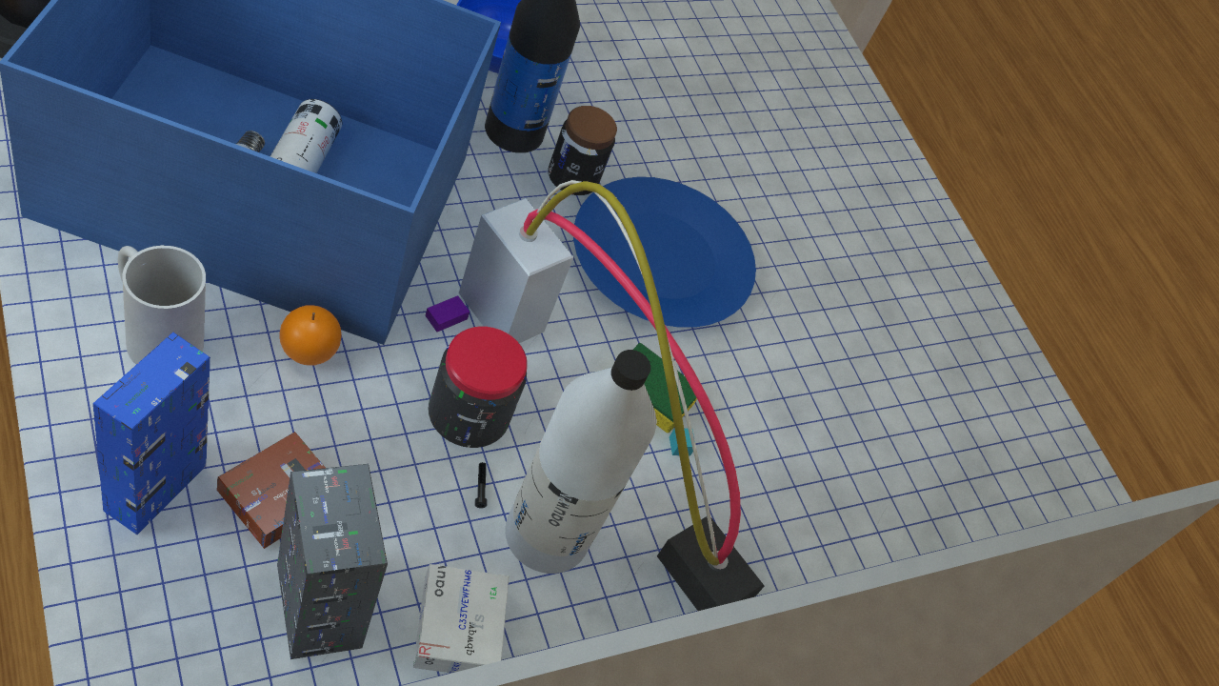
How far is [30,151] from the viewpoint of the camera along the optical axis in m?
1.26

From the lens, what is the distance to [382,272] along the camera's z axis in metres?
1.28

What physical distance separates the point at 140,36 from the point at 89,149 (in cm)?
30.0

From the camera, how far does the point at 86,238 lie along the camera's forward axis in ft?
4.42

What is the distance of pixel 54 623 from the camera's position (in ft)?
3.67

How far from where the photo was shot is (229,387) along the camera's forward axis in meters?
1.30

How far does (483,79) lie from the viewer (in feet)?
4.66

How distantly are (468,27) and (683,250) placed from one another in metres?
0.38

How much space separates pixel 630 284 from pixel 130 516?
510 mm

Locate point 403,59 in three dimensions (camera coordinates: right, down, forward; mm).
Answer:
(-234, -322, 1453)

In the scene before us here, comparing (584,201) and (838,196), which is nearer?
(584,201)

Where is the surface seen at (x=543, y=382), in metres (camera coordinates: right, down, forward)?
(-0.073, 0.043, 1.403)

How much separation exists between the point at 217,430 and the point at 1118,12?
331.1 centimetres

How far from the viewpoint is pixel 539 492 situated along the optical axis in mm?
1178

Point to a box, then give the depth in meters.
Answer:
(329, 559), 1.025 meters

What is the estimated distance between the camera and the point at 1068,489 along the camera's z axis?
1.52 meters

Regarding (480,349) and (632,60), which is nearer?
(480,349)

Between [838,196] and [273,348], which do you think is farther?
[838,196]
